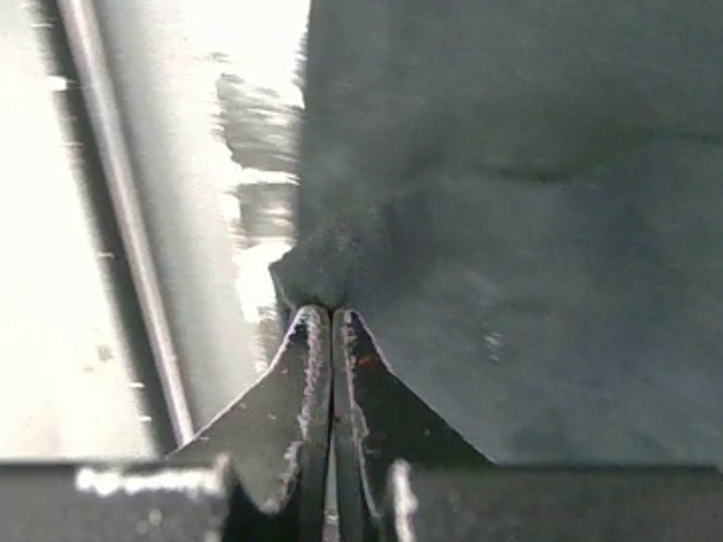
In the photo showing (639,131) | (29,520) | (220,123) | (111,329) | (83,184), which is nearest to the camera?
(29,520)

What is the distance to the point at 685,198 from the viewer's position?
0.574ft

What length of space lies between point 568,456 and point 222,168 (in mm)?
118

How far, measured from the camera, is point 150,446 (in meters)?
0.26

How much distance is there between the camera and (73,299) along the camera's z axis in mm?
237

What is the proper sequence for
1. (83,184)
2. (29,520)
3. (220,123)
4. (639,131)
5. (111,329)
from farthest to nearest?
(111,329) > (83,184) > (220,123) > (639,131) > (29,520)

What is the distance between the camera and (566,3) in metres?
0.16

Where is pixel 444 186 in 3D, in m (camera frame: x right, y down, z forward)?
(0.019, -0.020, 0.186)

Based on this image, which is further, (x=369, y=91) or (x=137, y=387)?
(x=137, y=387)

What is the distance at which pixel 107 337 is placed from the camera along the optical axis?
24.1cm

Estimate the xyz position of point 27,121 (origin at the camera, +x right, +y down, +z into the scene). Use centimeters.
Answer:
(-9.2, -4.1, 21.2)

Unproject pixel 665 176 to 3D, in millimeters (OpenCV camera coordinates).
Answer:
(67, -21, 174)

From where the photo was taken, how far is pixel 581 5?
163 millimetres

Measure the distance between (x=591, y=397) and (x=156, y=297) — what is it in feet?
0.41

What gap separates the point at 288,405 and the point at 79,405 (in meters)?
0.18

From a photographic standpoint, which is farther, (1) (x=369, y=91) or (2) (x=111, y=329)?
(2) (x=111, y=329)

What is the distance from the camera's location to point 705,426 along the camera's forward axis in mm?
198

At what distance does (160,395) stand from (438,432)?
174 millimetres

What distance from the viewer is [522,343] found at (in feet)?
0.65

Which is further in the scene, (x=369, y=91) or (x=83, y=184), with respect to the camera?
(x=83, y=184)

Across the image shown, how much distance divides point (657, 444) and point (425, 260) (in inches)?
2.97

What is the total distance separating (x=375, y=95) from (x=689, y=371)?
100 mm

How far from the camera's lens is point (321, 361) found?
0.12m
